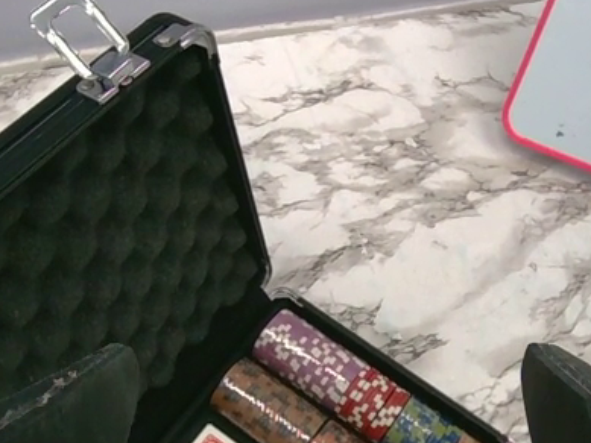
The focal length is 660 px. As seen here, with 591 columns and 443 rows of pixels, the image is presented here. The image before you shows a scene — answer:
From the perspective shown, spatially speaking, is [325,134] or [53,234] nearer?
[53,234]

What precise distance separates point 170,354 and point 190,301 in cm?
3.6

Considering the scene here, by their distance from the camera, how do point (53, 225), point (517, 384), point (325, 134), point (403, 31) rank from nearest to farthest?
point (53, 225)
point (517, 384)
point (325, 134)
point (403, 31)

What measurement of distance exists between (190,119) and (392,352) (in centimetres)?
23.7

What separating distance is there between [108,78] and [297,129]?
0.315 metres

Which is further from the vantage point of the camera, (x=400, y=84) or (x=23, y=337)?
(x=400, y=84)

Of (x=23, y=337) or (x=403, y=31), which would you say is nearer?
(x=23, y=337)

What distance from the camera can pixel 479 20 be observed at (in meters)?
0.662

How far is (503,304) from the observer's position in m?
0.500

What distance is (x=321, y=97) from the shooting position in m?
0.596

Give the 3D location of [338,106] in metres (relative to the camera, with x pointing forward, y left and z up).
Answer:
(0.591, -0.039, 0.100)

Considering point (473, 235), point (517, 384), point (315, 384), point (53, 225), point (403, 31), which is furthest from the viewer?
point (403, 31)

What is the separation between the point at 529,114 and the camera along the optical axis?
55.2 cm

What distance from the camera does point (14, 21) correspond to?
1.878 feet

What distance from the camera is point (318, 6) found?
64.4cm

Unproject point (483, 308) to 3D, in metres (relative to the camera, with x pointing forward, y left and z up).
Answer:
(0.496, -0.147, -0.068)

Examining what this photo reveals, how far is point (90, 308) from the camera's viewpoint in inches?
13.16

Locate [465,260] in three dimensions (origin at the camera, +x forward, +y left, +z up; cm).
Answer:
(51.7, -13.7, -3.1)

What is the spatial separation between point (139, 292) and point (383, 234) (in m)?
0.230

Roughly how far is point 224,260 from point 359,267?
13.3 cm

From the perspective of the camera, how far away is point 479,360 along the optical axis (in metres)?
0.474

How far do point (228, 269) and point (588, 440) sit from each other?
0.336m

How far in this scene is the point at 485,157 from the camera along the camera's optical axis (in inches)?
22.54
